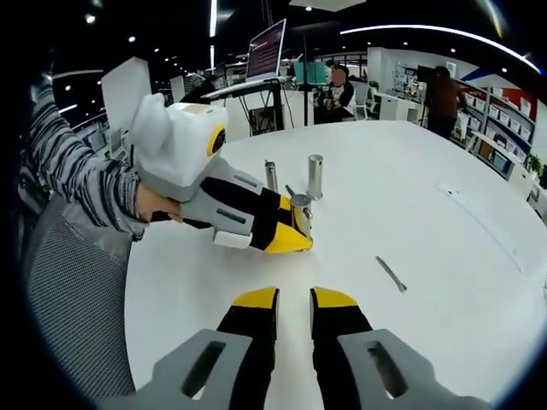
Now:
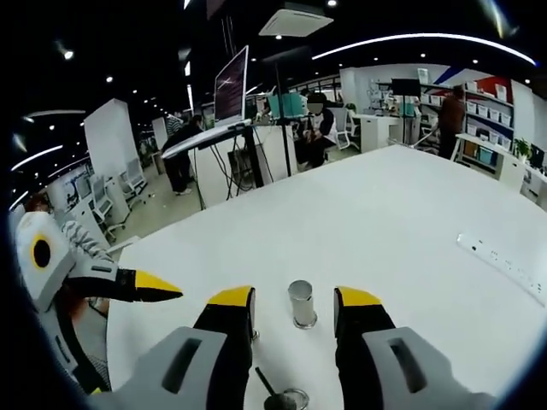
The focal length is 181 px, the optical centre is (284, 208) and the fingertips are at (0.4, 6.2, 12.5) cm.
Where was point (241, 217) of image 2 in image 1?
[262, 150]
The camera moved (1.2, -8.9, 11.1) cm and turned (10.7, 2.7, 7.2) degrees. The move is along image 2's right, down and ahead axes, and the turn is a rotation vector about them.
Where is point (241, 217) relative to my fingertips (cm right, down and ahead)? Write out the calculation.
Match in image 1: (262, 150)
Lens distortion: too large to triangulate
Depth ≈ 35.9 cm
Right of the camera = (x - centre x) · depth / focal length = (241 - 284) · 35.9 / 181 = -8.5 cm
Down from the camera = (y - centre y) · depth / focal length = (217 - 208) · 35.9 / 181 = 1.8 cm
From the fingertips = (right, down, depth) - fingertips = (-8.5, 1.8, 35.9) - (0.4, 6.2, 12.5) = (-8.9, -4.4, 23.4) cm
Between the fingers? no
